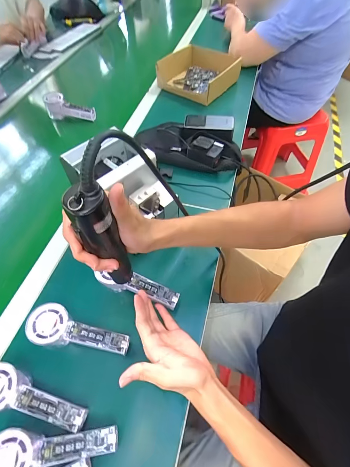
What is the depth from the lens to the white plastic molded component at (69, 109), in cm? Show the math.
Edge pixels: (44, 106), (94, 108)
True size across the line of sight ≈ 15.1 cm
Size in the image = sqrt((94 - 44)^2 + (108 - 106)^2) = 50 px
Focal length ≈ 250 px
Distance = focal length * true size / size in the image = 250 * 15.1 / 50 = 75.5 cm
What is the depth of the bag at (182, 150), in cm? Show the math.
Edge pixels: (134, 135), (242, 163)
True size across the line of sight ≈ 28.3 cm
Size in the image = sqrt((242 - 134)^2 + (163 - 135)^2) = 112 px
Distance = focal length * true size / size in the image = 250 * 28.3 / 112 = 63.2 cm
